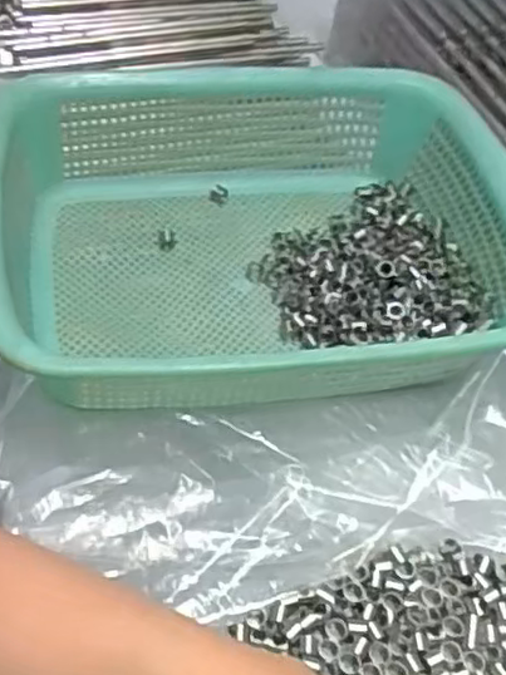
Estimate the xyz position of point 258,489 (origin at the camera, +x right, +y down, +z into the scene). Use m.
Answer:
(0.002, 0.074, 0.371)

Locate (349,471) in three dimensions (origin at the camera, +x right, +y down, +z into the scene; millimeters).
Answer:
(50, 69, 400)

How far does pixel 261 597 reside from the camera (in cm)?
34.3

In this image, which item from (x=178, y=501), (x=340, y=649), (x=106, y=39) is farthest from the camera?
(x=106, y=39)

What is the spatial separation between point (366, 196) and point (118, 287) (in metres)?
0.18

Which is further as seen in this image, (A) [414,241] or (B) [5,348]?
(A) [414,241]

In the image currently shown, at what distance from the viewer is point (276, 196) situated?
0.53m

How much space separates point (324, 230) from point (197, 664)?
311 millimetres

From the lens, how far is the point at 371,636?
1.117 feet

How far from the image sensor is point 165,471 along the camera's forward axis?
386 mm

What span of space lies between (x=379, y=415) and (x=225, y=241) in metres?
0.15

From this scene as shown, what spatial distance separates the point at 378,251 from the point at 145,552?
243mm

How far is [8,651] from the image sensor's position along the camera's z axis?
279 millimetres

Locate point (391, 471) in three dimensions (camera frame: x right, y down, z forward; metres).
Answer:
(0.071, 0.069, 0.402)

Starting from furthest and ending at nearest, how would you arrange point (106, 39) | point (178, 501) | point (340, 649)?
point (106, 39) > point (178, 501) > point (340, 649)

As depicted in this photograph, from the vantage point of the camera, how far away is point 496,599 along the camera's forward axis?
0.36m

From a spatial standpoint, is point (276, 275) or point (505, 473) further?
point (276, 275)

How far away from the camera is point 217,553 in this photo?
36.0 cm

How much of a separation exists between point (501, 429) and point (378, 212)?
0.18 m

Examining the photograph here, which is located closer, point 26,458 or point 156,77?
point 26,458

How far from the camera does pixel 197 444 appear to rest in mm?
402

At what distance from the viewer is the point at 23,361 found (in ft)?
1.12

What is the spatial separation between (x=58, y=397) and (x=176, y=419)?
6.5cm
